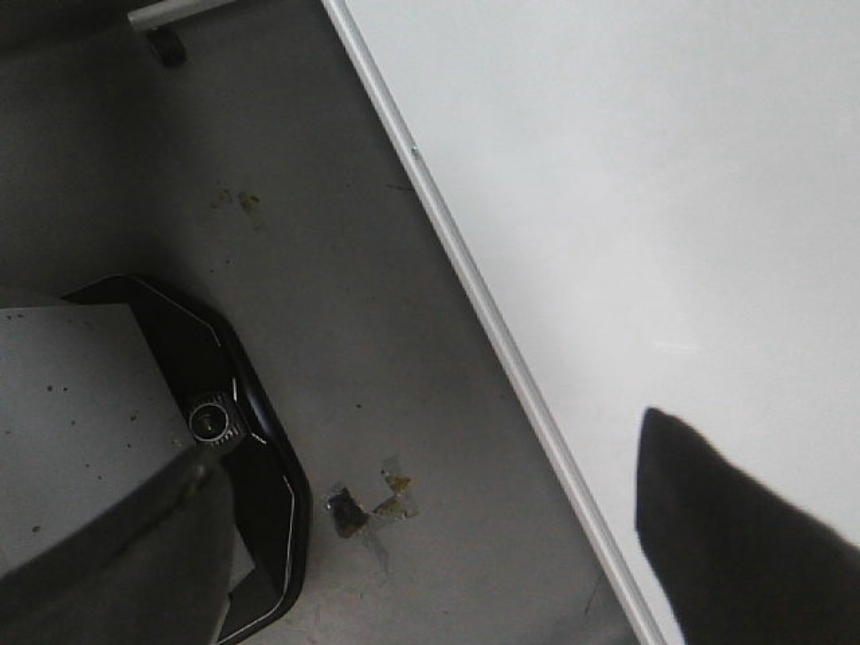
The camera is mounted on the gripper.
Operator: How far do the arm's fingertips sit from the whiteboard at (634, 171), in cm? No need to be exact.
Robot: Approximately 26 cm.
